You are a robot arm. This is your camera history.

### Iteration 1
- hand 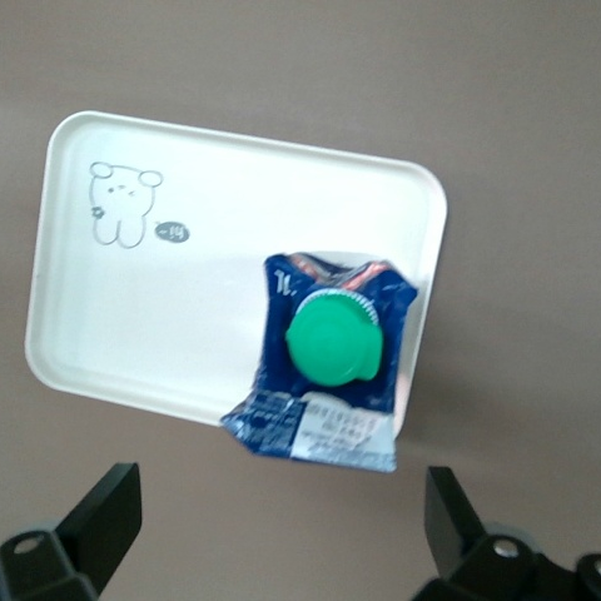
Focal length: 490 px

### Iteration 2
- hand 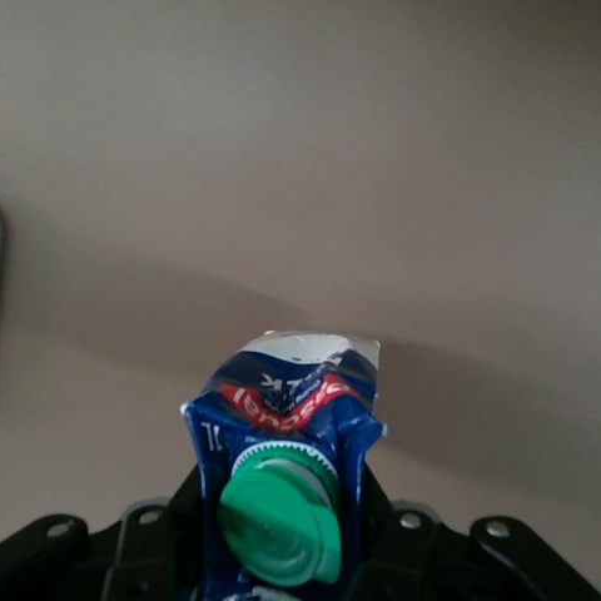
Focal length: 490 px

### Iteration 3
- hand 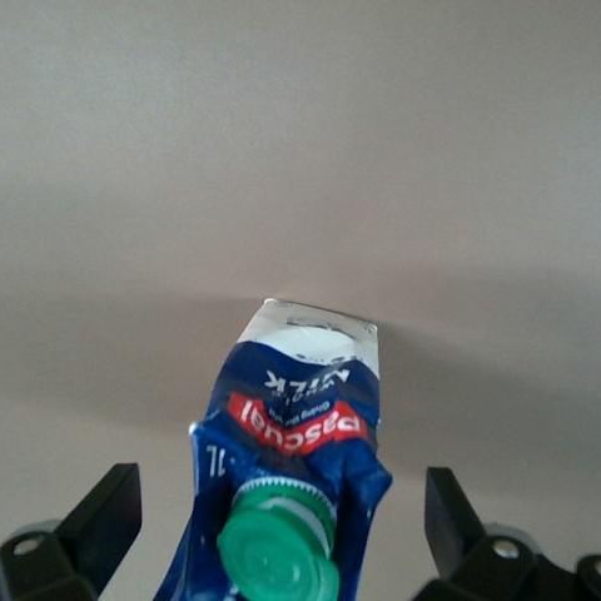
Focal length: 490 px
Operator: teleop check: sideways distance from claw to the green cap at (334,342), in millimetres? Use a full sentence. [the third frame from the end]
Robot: The lateral move that lines the hand up with the green cap at (334,342) is 16 mm to the right.
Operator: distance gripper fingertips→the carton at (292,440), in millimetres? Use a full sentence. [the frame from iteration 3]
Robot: The carton at (292,440) lies roughly 13 mm from the fingertips.
